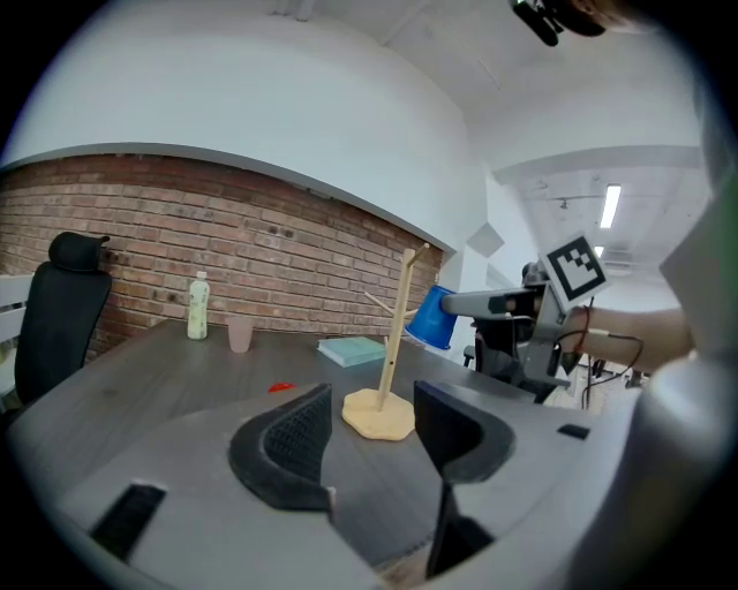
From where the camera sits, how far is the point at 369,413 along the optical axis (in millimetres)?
307

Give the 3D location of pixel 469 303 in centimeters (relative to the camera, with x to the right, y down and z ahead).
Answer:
(11.0, 0.9, 17.9)

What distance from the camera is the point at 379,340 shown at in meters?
0.926

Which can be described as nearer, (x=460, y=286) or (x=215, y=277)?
(x=215, y=277)

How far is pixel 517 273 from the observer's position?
1999 millimetres

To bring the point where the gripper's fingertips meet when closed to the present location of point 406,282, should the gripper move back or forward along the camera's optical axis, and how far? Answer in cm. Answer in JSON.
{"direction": "forward", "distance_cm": 20.7}

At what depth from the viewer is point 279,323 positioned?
28.89 inches

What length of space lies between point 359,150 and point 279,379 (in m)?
0.990

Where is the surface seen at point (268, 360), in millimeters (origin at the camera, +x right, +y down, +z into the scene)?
(-306, 193, 454)

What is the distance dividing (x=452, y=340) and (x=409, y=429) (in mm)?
985

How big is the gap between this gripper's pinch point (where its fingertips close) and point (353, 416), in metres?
0.257

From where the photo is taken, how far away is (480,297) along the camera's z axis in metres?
0.171

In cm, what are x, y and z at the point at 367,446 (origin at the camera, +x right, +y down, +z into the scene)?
(-0.7, 24.9, 23.2)

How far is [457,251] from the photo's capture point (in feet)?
3.844

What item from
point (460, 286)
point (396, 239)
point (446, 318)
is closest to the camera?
point (446, 318)

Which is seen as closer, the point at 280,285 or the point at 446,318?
the point at 446,318

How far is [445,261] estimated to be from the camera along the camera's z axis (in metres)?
1.244

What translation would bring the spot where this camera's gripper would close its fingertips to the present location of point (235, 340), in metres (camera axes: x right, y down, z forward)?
(-0.416, 0.083, 0.327)

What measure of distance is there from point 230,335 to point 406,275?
52.7 centimetres

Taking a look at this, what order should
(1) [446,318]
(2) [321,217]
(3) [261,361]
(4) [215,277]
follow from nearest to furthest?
(1) [446,318]
(3) [261,361]
(4) [215,277]
(2) [321,217]

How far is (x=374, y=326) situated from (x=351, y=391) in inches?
24.40

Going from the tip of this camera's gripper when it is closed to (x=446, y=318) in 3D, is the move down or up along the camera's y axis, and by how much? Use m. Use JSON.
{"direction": "up", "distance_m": 0.024}

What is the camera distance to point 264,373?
14.83 inches

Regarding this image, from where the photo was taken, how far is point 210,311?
22.42 inches

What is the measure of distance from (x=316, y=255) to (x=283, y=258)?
15.6 cm

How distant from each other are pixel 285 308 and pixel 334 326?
0.873ft

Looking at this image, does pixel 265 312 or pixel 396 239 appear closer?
pixel 265 312
